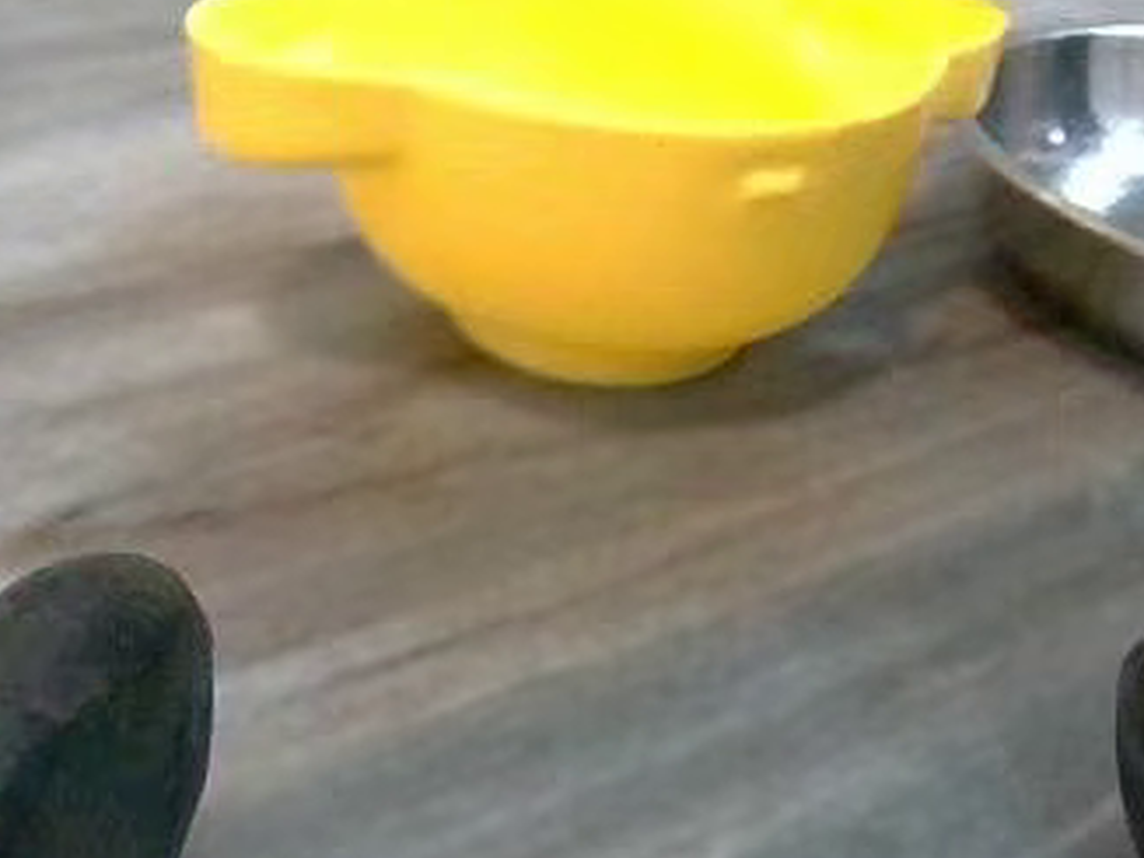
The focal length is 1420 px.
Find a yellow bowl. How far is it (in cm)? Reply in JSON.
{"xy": [631, 145], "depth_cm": 20.1}
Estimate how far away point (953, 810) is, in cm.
18.3
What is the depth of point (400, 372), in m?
0.252
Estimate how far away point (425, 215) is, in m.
0.220
